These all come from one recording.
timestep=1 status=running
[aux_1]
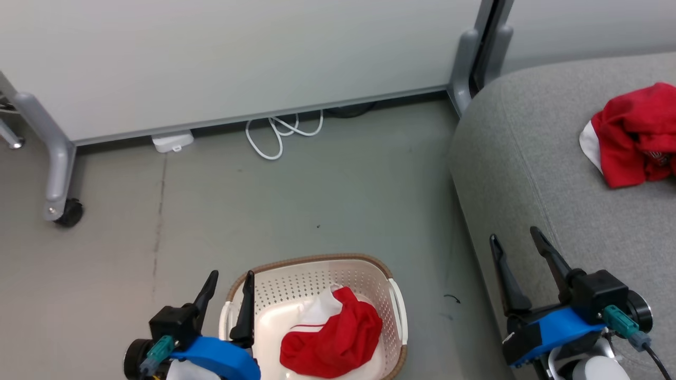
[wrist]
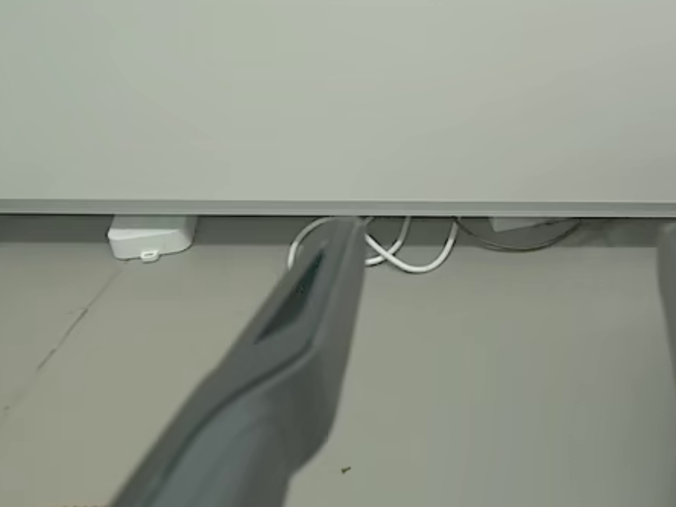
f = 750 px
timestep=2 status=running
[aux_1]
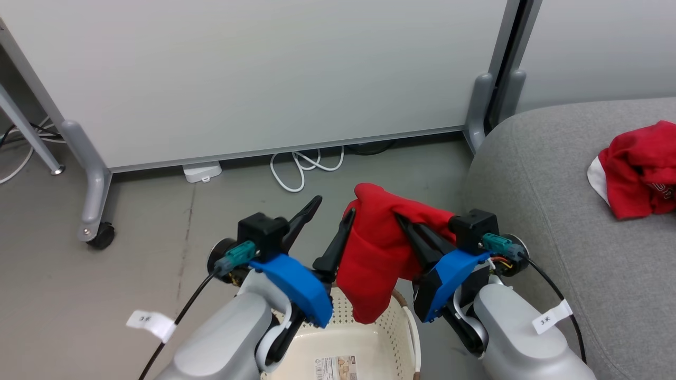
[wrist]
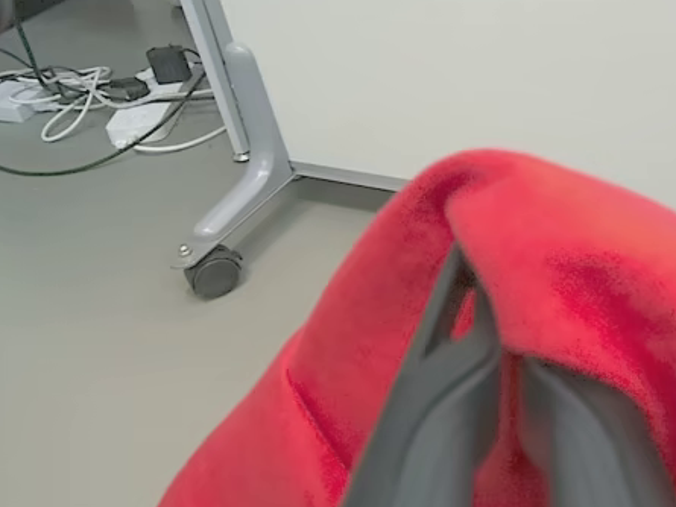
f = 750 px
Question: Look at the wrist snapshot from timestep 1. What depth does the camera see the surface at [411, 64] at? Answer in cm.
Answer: 74 centimetres

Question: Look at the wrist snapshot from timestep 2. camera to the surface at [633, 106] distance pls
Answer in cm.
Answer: 66 centimetres

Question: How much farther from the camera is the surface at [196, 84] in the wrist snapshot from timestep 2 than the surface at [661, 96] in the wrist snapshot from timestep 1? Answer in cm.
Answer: 70 centimetres

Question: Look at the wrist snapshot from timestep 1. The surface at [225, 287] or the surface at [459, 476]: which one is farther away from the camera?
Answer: The surface at [225, 287]

